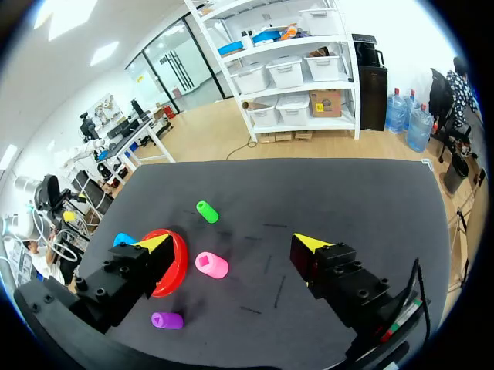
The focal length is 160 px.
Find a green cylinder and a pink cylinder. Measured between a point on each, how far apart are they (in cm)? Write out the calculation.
Green cylinder: pixel (208, 212), depth ≈ 32.7 cm
Pink cylinder: pixel (210, 264), depth ≈ 22.9 cm
Gap across the image ≈ 6.7 cm
Depth gap = 32.7 − 22.9 = 9.8 cm
Distance = √(gap across the image² + depth gap²) = √(6.7² + 9.8²) = 11.9 cm
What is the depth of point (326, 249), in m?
0.077
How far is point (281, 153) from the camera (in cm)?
149.1
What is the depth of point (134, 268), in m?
0.062
